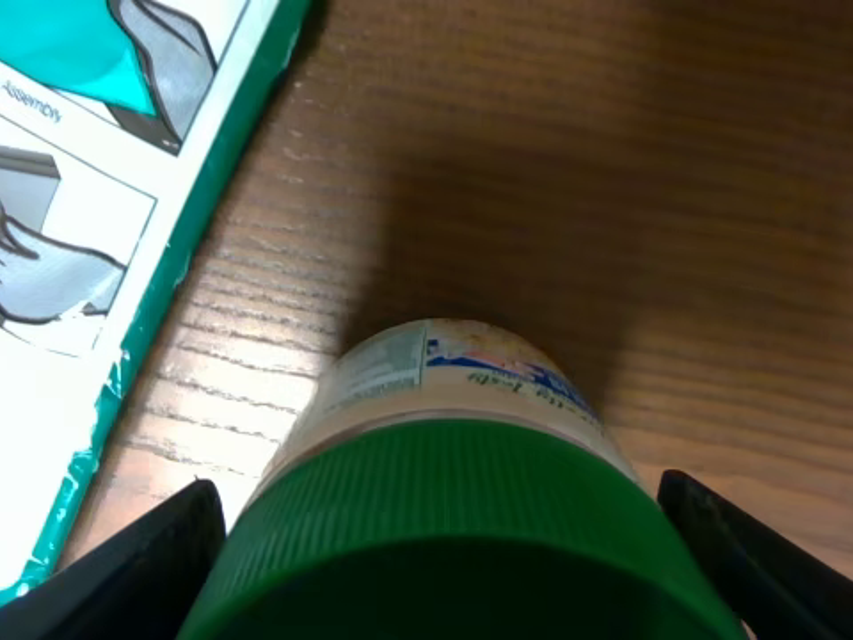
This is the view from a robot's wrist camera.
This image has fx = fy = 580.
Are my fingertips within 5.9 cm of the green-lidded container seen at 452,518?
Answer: yes
